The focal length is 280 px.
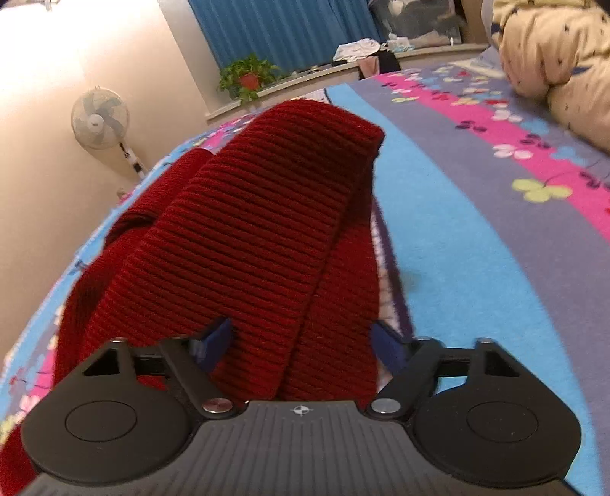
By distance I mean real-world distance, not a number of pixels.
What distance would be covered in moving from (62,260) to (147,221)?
5.245 feet

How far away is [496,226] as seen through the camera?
0.223m

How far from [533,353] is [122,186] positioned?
2290 millimetres

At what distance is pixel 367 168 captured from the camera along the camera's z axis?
0.165 metres

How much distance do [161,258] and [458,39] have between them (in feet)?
7.063

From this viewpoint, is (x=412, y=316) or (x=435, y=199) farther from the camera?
(x=435, y=199)

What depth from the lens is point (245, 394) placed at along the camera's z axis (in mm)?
130

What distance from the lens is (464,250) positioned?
216 millimetres

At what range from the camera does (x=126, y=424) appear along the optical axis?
4.4cm

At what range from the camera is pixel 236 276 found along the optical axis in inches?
5.90

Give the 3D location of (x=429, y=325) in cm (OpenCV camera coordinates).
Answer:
(8.7, 4.8, 17.8)

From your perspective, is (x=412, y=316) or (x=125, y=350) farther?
(x=412, y=316)

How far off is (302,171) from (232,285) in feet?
0.246

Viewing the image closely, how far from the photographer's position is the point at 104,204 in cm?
160.6

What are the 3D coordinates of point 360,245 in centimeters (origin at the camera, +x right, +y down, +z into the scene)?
(3.5, -0.6, 16.8)

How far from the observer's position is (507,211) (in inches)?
9.15

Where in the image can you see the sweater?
(267, 229)

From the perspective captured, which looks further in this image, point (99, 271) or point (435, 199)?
point (435, 199)
